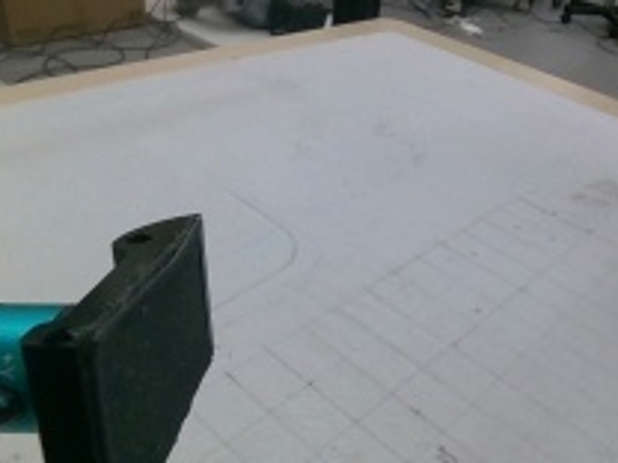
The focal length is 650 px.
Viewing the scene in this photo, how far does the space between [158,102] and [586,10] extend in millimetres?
3476

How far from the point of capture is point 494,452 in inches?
8.75

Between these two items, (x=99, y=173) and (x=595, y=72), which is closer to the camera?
(x=99, y=173)

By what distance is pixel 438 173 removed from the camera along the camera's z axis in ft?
1.293

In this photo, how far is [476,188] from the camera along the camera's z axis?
0.382 meters

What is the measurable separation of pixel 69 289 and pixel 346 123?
22.9cm

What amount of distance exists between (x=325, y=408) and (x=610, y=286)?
167mm

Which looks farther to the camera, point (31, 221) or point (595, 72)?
point (595, 72)

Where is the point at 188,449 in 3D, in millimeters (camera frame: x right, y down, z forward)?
(-39, 71, 216)

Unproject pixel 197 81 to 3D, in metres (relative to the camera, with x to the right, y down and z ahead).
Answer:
(-0.079, -0.109, 0.477)

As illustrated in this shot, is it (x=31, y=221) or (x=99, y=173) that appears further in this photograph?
(x=99, y=173)

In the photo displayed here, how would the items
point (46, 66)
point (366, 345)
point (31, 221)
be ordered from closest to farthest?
point (366, 345)
point (31, 221)
point (46, 66)

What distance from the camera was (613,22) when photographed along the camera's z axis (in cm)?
325.1

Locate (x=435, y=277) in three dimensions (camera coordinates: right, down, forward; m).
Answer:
(0.061, 0.022, 0.305)

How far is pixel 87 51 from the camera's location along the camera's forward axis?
7.647ft

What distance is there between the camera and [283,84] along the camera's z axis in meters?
0.491

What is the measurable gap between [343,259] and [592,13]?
357.5cm

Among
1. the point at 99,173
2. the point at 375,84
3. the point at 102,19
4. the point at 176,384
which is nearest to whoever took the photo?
the point at 176,384

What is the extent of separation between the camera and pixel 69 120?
0.407 m

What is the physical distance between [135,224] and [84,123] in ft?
0.387

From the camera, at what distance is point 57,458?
71mm

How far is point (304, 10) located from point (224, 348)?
2368 millimetres

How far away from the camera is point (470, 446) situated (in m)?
0.224
